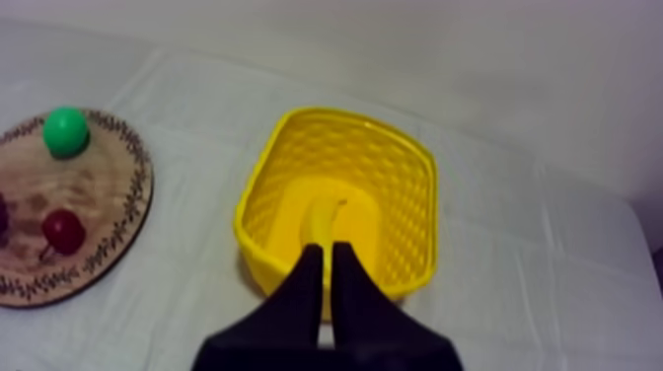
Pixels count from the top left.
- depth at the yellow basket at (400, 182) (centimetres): 45
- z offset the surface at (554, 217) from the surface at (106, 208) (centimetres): 18
